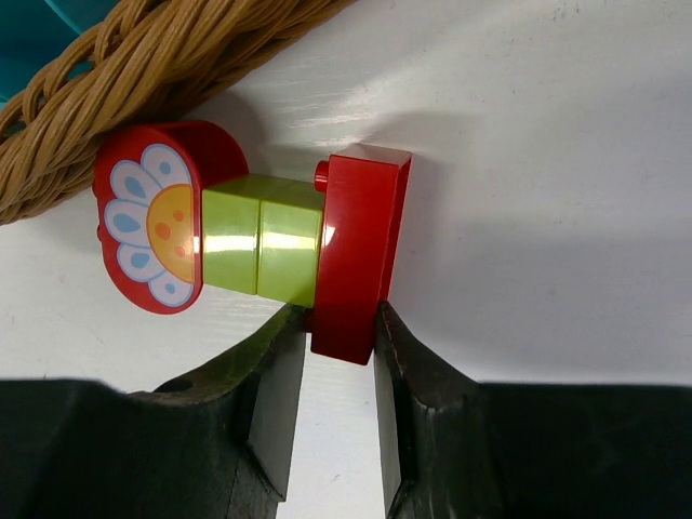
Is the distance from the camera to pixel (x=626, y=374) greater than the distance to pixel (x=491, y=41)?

Yes.

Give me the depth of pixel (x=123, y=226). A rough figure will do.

~14 cm.

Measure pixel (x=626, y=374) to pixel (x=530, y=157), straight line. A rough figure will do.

~8 cm.

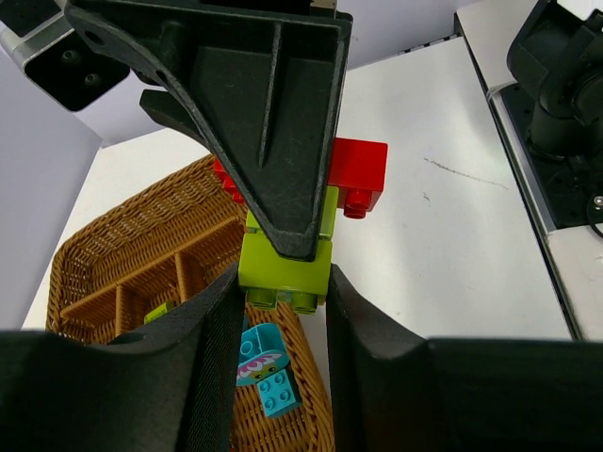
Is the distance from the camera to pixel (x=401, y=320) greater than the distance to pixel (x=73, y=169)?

No.

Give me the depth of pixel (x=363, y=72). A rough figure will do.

~57 cm.

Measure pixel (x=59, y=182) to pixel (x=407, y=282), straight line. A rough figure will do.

~63 cm.

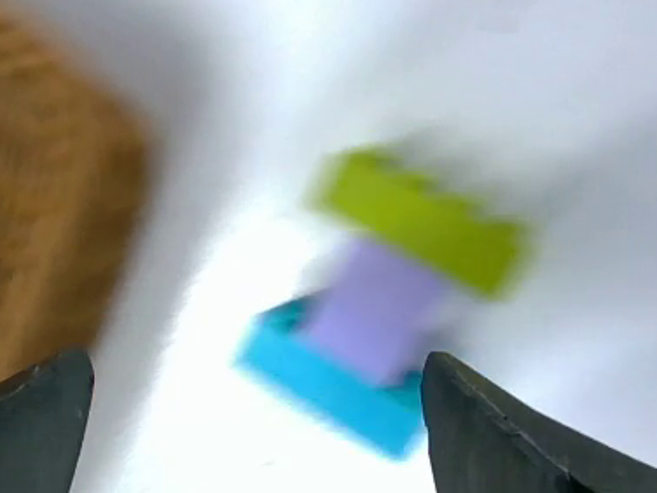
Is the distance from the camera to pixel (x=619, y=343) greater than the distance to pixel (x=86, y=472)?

No.

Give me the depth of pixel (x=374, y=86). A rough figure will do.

~23 cm.

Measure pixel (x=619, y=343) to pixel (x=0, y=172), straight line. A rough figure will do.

~23 cm.

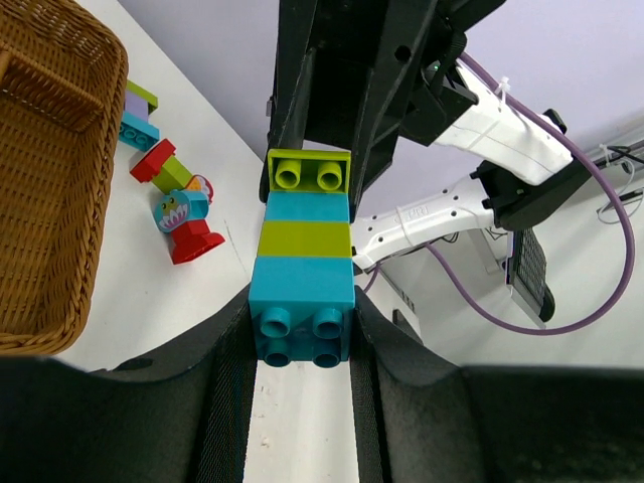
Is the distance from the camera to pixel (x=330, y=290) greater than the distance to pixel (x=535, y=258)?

No.

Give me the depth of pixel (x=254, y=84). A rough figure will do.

~72 cm.

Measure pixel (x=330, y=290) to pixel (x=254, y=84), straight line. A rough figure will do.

~69 cm.

